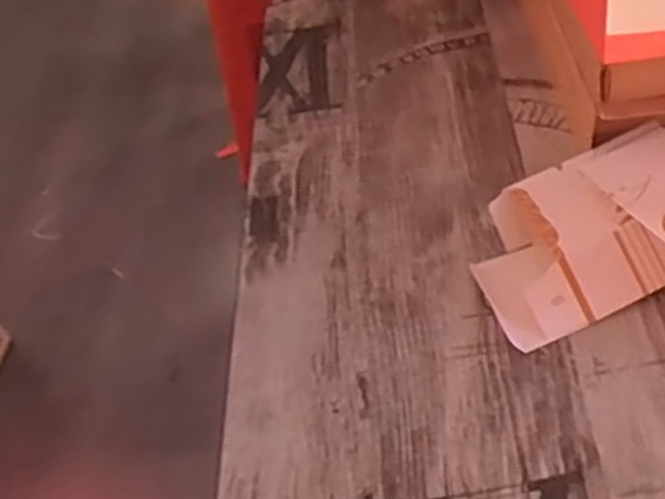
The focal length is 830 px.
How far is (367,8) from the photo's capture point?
2.979ft

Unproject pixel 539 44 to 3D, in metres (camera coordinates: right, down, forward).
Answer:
(0.198, -0.198, 0.770)

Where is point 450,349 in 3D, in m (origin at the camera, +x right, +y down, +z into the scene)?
(0.083, 0.068, 0.578)

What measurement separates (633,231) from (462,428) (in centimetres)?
18.3

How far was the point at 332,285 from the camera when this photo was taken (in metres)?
0.635

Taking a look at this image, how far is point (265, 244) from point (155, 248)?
44.46 inches

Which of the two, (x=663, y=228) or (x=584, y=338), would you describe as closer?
(x=663, y=228)

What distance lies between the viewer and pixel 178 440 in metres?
1.501

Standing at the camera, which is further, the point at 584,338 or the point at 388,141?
the point at 388,141

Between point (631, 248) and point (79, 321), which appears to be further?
point (79, 321)

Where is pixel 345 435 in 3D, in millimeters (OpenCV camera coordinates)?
(12, 116, 553)

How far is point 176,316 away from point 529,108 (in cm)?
108.1

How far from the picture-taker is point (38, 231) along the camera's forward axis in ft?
6.166

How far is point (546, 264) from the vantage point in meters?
0.578

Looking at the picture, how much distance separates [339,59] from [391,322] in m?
0.334

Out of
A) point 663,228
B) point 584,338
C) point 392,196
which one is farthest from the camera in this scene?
point 392,196

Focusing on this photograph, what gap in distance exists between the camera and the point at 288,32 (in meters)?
0.899

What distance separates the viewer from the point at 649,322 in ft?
1.822

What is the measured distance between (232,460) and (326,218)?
210 millimetres

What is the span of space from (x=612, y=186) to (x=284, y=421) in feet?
0.890

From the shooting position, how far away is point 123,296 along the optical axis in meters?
1.746

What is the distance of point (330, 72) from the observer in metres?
0.824

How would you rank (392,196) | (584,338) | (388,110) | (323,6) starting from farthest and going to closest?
1. (323,6)
2. (388,110)
3. (392,196)
4. (584,338)
